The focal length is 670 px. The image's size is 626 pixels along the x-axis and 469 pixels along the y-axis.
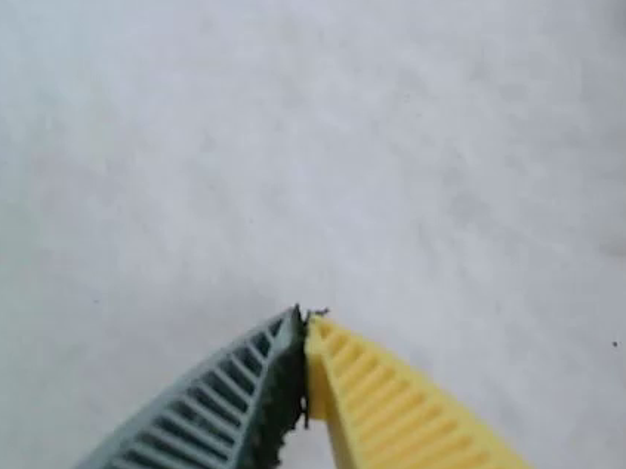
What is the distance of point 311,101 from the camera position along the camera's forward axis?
189 millimetres

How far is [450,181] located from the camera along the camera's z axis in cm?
17.7

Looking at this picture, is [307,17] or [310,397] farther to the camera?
[307,17]

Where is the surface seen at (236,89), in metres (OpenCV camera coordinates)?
(-0.022, -0.042, 0.192)

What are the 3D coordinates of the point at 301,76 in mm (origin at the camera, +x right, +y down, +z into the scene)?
(-3, -46, 192)

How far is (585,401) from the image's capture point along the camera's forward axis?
15.7cm

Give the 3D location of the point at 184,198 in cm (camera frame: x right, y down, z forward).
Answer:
(-3.5, -1.0, 18.3)

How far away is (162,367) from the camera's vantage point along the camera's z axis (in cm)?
16.9

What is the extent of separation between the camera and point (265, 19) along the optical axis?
19.9 cm

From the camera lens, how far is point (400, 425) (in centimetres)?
9.8

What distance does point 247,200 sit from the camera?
0.594ft

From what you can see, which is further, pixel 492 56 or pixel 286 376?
pixel 492 56

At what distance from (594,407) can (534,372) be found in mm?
15

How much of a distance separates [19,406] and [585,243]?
146mm

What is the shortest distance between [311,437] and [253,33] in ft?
0.378

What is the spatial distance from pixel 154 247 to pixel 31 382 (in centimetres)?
4.4

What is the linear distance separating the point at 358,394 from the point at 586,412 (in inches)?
3.04

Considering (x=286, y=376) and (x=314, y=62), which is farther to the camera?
(x=314, y=62)

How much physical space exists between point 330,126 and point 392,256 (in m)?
0.041

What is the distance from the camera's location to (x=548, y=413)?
157 mm

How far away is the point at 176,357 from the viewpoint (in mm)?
169
